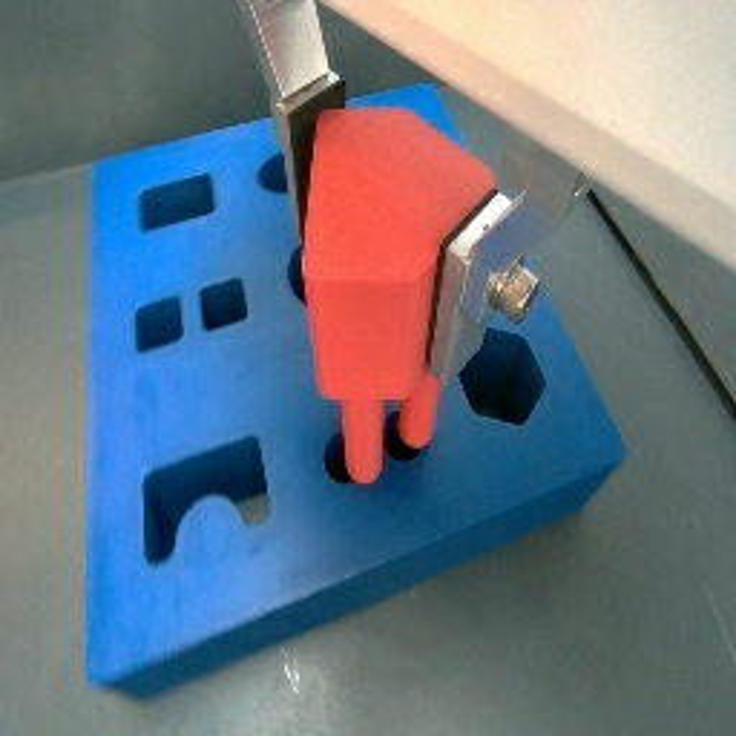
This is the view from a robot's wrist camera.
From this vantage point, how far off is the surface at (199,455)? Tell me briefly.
It's roughly 19.7 centimetres from the lens.
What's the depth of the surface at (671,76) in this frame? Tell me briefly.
Around 5.8 centimetres.
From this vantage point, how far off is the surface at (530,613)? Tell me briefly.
21.7 centimetres, roughly.
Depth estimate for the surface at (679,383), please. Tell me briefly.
It's 27.4 centimetres away.
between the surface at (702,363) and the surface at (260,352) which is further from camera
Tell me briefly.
Probably the surface at (702,363).
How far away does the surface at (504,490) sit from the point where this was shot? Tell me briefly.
It's about 19.0 centimetres away.
